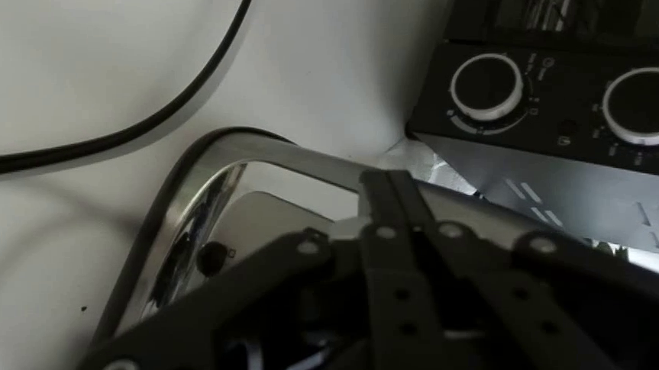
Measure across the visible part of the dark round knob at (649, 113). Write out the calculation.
Real span ≈ 4.4 cm
Edge pixels: (649, 67), (649, 145)
Span in the image = 145 - 67 = 78 px
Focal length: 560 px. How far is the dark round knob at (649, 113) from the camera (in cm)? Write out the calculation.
Depth = focal length · real span / span in the image = 560 · 4.4 / 78 = 31.6 cm
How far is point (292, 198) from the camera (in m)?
0.211
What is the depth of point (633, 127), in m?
0.301
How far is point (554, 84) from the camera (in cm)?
33.9
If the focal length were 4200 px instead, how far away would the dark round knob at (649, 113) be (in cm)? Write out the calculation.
Depth = focal length · real span / span in the image = 4200 · 4.4 / 78 = 236.9 cm
